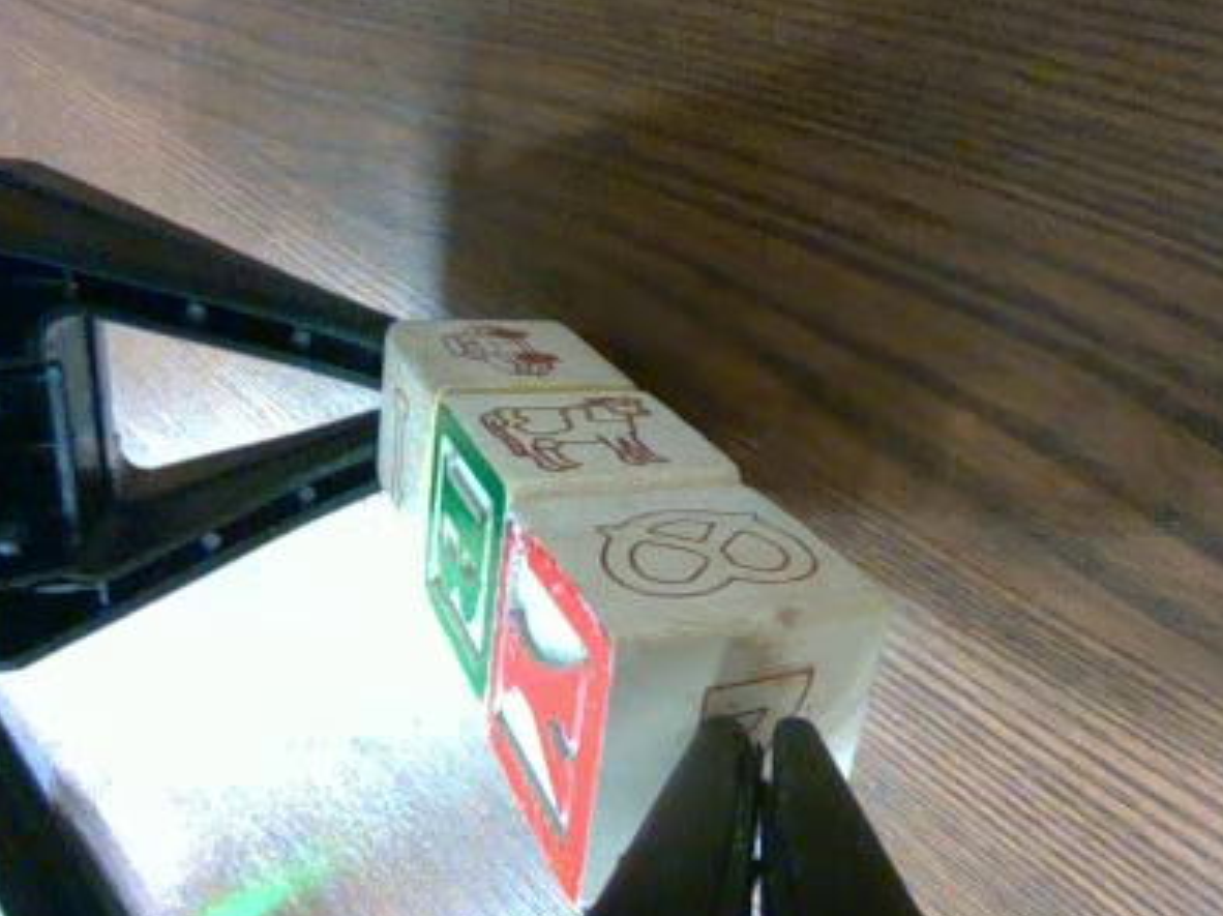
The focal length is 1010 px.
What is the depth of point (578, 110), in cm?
16.6
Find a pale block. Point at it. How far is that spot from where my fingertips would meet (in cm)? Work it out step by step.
Where the fingertips would meet: pixel (746, 767), depth: about 9.5 cm
Pale block: pixel (690, 616), depth: about 9.2 cm
Forward = object depth - fingertip depth = 9.2 - 9.5 = -0.3 cm
Right of the fingertips: about -0.5 cm
Down from the fingertips: about -1.5 cm
Distance = sqrt(forward^2 + right^2 + down^2) = sqrt((-0.3)^2 + (-0.5)^2 + (-1.5)^2) = 1.6 cm
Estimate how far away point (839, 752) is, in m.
0.10
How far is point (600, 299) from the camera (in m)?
0.17
